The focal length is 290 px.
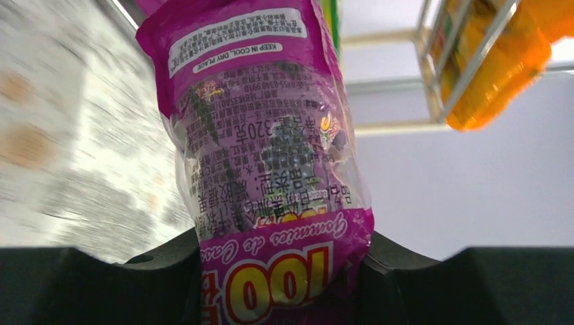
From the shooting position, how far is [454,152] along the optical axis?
0.865m

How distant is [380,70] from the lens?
0.874 m

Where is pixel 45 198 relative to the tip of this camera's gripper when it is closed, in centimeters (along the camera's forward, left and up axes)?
(5.4, 17.0, -0.4)

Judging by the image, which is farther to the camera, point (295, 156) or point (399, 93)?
point (399, 93)

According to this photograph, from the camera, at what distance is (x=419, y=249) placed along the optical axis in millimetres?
835

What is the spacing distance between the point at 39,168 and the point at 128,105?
4.39 inches

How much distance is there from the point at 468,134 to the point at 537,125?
0.190 metres

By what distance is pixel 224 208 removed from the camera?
3.14 inches

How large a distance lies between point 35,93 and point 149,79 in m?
0.138

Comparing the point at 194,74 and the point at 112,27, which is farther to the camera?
the point at 112,27

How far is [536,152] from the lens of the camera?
2.703 feet

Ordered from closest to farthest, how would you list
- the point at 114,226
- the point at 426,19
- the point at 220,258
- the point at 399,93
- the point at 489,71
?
the point at 220,258 < the point at 114,226 < the point at 489,71 < the point at 426,19 < the point at 399,93

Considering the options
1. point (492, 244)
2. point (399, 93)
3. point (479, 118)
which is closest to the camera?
point (479, 118)

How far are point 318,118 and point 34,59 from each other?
8.92 inches

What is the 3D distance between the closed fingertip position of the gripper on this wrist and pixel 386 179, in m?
0.796

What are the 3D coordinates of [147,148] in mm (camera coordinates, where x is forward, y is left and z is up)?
(320, 155, 19)

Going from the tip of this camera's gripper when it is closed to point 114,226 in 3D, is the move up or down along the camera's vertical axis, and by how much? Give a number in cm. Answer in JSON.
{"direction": "down", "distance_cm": 3.7}

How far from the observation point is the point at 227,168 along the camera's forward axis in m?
0.082

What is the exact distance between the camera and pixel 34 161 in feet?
0.646

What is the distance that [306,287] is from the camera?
0.249 ft

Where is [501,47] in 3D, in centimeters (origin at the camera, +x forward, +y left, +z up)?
(28.6, -21.2, 11.7)

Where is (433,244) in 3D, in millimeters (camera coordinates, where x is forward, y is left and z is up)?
(831, -417, -227)

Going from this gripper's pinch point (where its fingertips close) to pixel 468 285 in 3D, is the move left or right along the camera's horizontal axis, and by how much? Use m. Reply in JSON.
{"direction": "right", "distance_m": 0.026}

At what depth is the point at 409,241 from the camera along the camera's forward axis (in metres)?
0.843

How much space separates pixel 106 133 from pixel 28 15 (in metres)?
0.098

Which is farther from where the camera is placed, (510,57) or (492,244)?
(492,244)

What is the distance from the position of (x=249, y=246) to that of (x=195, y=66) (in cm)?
5.7
